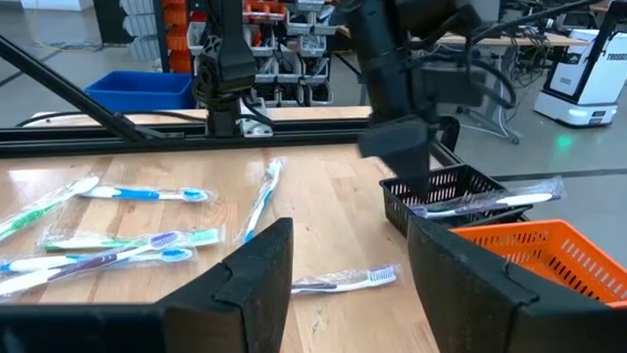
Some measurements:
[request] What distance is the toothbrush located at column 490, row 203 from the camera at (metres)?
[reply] 0.43 meters
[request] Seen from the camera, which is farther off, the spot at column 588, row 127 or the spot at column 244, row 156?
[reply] the spot at column 588, row 127
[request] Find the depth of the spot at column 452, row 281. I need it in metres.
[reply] 0.08 meters
